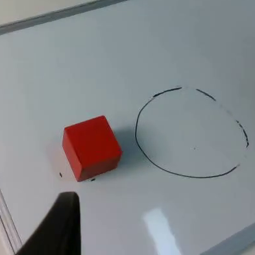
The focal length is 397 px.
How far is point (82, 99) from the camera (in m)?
0.514
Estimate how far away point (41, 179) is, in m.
0.451
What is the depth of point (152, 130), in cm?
50.2
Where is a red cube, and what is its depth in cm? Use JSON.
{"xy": [91, 147], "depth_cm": 42.2}
